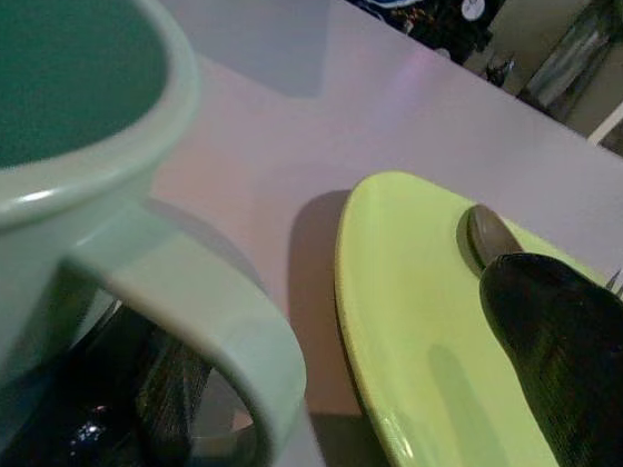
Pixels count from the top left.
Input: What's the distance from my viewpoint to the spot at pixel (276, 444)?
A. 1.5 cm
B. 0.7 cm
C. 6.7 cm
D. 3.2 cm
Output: C.
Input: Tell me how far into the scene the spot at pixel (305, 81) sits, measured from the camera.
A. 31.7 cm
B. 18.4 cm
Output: A.
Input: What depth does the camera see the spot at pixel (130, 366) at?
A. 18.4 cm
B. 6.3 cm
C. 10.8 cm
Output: B.
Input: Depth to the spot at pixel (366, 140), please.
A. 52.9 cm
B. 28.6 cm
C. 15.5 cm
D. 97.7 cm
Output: B.
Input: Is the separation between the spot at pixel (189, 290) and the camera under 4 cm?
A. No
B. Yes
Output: A.
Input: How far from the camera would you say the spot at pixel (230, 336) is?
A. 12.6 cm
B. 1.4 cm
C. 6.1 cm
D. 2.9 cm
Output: C.
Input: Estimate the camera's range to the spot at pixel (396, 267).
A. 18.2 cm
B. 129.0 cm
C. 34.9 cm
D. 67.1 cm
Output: A.
